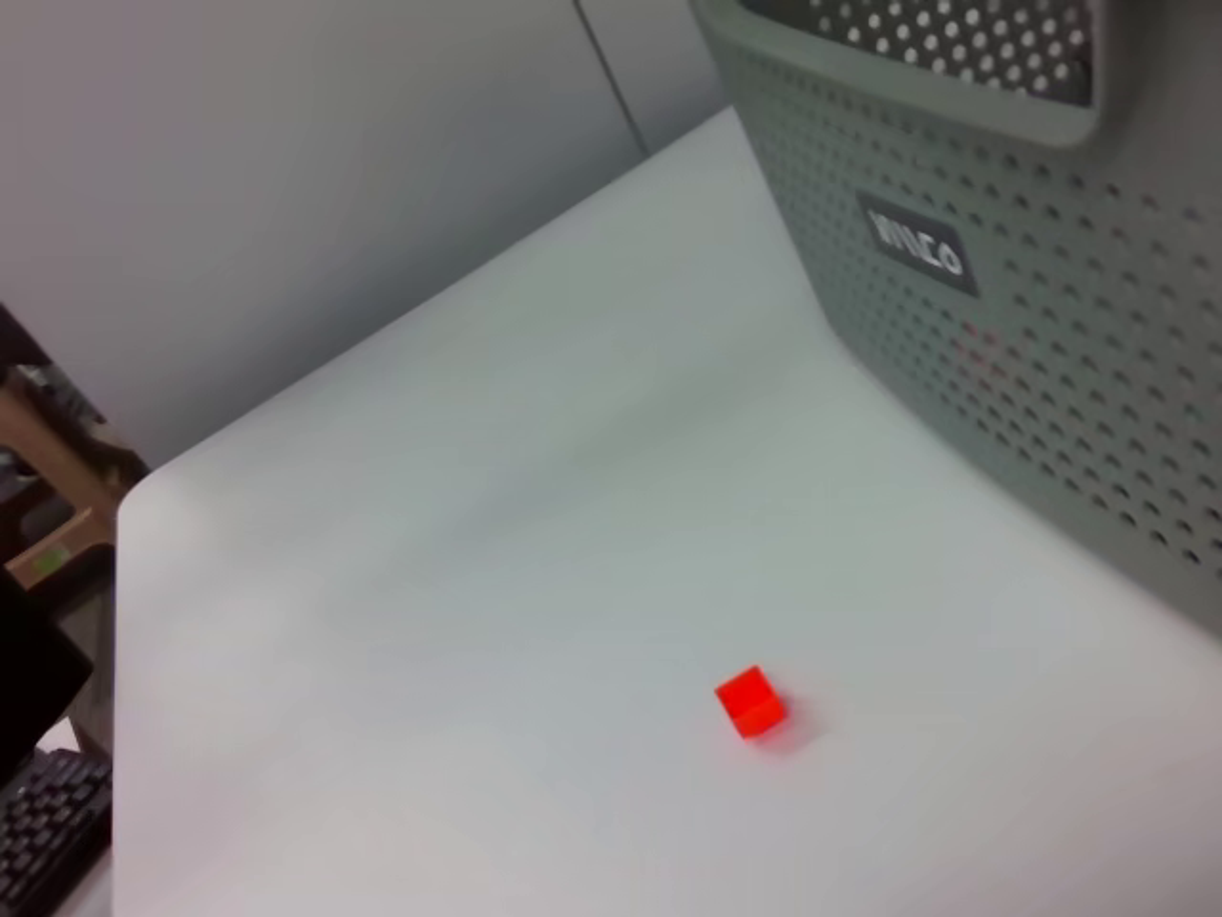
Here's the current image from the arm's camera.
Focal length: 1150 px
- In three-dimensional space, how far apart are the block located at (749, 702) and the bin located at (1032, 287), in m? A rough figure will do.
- approx. 0.14 meters
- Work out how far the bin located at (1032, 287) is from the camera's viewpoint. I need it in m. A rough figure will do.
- approx. 0.27 meters
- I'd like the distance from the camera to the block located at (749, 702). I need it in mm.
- approx. 342 millimeters
